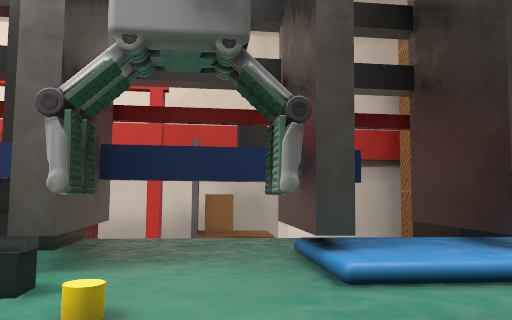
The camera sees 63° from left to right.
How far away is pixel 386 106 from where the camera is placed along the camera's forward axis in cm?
393.0

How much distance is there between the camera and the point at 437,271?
0.604 m

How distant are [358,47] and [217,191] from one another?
1.905 metres

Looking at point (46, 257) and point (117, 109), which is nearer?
point (46, 257)

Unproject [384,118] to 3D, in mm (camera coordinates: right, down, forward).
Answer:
(365, -118, 1178)

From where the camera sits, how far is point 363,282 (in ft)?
1.948

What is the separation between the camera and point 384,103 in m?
3.930

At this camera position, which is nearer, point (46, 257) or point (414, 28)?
point (46, 257)

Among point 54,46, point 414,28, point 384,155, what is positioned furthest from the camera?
point 384,155

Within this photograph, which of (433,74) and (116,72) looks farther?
(433,74)

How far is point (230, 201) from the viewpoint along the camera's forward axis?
2939 mm

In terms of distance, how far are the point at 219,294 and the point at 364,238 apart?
46.9 cm

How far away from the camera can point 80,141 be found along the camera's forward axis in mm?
240

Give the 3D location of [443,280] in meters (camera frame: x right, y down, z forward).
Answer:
(0.275, 0.177, 0.607)

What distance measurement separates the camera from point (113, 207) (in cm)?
356.2

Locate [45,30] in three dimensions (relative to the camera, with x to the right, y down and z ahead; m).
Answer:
(-0.348, -0.214, 0.685)

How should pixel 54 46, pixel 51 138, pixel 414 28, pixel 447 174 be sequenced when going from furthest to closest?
1. pixel 414 28
2. pixel 447 174
3. pixel 54 46
4. pixel 51 138

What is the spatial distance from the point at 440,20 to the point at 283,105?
0.937 m

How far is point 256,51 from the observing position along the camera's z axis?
3820 mm

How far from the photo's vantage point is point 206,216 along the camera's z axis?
291.0 cm

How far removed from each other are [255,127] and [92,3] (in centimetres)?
212.4

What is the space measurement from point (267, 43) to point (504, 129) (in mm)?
3240

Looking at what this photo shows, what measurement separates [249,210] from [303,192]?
2.916 m
